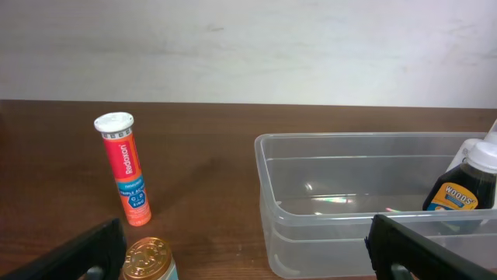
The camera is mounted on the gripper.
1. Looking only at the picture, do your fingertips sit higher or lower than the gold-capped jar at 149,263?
Higher
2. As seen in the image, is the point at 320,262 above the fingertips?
No
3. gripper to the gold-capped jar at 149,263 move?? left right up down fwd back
3.2 inches to the left, 4.3 inches down and 2.8 inches forward
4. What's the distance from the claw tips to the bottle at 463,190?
About 11.9 inches
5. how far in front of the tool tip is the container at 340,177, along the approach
About 8.4 inches
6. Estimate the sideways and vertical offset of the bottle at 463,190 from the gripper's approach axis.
9.4 inches to the right and 4.0 inches down
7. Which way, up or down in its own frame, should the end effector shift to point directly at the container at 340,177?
Down
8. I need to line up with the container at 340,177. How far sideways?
4.9 inches to the right
